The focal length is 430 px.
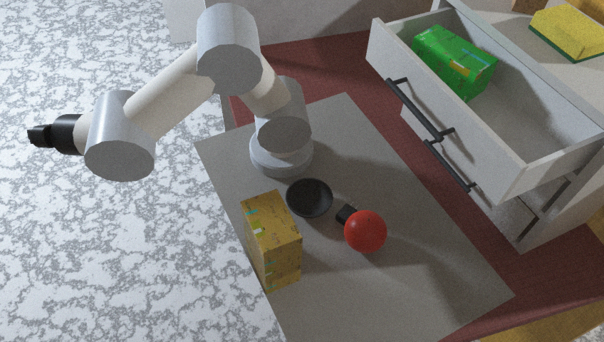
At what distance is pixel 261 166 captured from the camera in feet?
3.004

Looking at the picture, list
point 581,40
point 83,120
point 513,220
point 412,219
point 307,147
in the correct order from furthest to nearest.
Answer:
point 307,147 → point 412,219 → point 513,220 → point 83,120 → point 581,40

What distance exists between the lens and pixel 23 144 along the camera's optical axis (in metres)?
1.990

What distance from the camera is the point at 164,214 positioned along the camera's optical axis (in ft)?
5.843

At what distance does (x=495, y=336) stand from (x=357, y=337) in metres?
0.903

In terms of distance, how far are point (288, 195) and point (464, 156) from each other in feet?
1.174

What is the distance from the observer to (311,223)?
2.829ft

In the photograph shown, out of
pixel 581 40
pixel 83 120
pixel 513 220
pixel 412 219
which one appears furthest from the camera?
pixel 412 219

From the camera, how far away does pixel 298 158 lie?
3.015ft

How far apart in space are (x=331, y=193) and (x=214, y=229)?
986mm

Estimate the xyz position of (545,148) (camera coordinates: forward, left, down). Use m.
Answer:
(0.691, -0.387, -0.036)

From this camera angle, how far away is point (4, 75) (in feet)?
7.472

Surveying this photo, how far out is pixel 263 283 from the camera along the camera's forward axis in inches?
29.81

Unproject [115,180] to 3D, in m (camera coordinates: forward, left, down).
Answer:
(0.734, 0.315, 0.016)

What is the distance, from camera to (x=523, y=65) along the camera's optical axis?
712 mm

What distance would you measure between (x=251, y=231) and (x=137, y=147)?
0.222m

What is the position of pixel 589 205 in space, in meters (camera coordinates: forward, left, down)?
(0.778, -0.515, 0.062)

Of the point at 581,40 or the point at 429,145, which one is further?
the point at 429,145

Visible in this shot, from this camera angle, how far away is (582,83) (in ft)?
2.072

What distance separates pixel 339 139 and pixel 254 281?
2.698 ft

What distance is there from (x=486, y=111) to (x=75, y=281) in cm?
151.5

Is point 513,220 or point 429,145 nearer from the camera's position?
point 513,220
